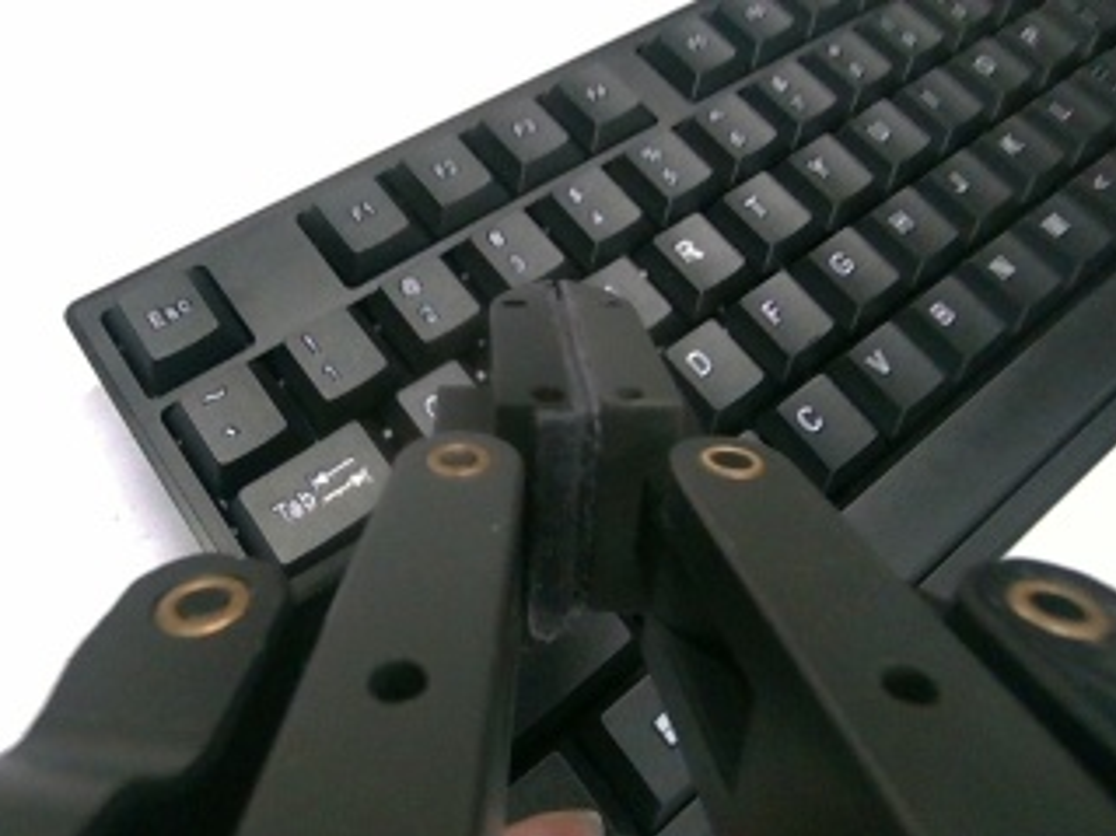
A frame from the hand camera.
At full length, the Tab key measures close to 0.02 m.
